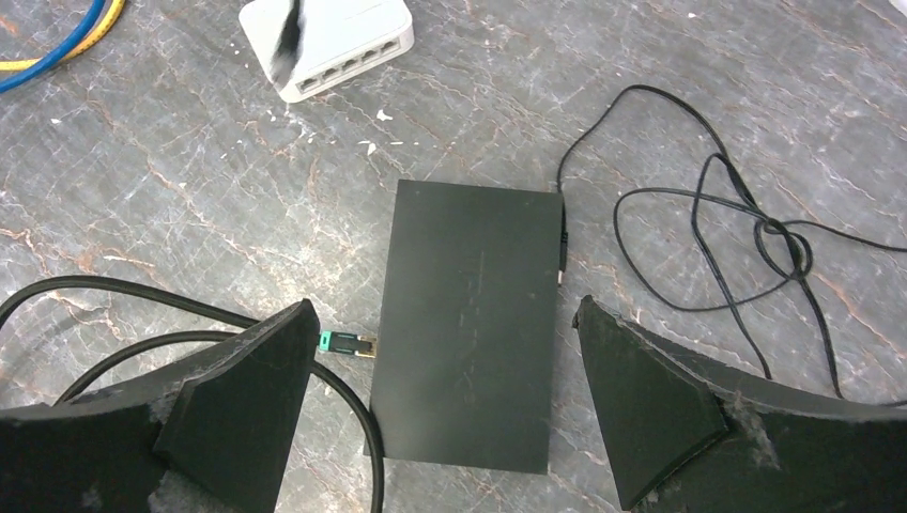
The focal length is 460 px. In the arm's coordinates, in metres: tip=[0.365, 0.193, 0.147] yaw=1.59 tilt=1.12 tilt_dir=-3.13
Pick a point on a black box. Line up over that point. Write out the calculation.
Black box: at (461, 382)
Going straight down, the gripper lands at: (445, 334)
Gap right in the picture ≈ 0.008 m
Gap up in the picture ≈ -0.026 m
Picture right, in the arm's axes = (cos(yaw), sin(yaw)) = (cos(1.59), sin(1.59)) = (-0.019, 1.000)
Picture up, in the arm's axes = (-sin(yaw), cos(yaw)) = (-1.000, -0.019)
Move = gap right * picture right + gap up * picture up = 0.008 * (-0.019, 1.000) + (-0.026) * (-1.000, -0.019) = (0.026, 0.008) m
Target = tip + move = (0.365, 0.193) + (0.026, 0.008) = (0.391, 0.201) m
Distance to move = sqrt(0.026^2 + 0.008^2) = 0.027 m
Lined up before moving (within 0.02 m)? 0.027 >= 0.02, so no
